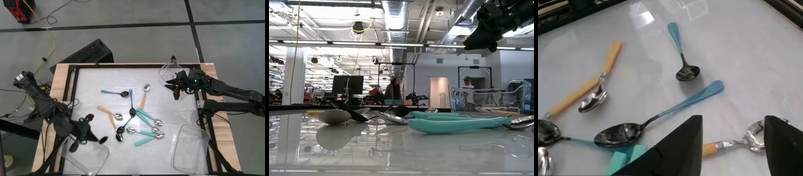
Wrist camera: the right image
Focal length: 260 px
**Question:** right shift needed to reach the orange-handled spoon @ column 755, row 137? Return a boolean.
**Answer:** true

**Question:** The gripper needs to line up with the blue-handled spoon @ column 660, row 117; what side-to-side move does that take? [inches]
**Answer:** left 3.4 in

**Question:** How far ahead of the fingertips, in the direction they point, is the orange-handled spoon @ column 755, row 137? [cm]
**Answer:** 19.4 cm

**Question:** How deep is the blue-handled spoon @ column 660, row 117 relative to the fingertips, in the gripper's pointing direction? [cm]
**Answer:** 25.1 cm

